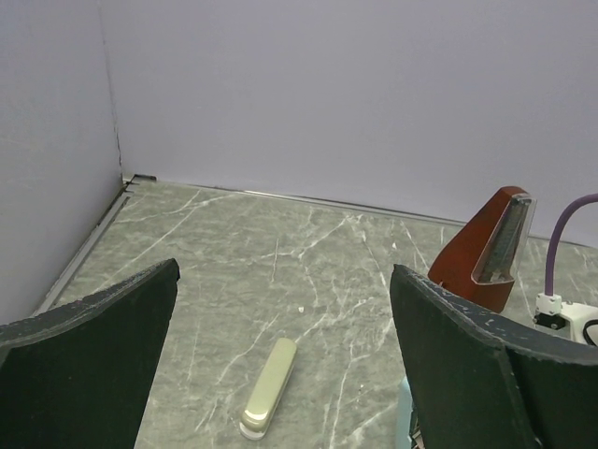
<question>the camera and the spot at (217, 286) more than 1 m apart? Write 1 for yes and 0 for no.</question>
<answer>0</answer>
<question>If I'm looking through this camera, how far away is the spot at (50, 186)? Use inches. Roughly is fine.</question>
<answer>20 in</answer>
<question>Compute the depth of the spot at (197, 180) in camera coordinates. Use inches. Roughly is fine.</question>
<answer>30 in</answer>
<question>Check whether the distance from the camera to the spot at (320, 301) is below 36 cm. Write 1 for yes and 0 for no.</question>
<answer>0</answer>
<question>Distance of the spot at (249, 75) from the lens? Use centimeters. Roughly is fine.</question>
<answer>63 cm</answer>
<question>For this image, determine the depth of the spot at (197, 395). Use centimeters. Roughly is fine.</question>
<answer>41 cm</answer>
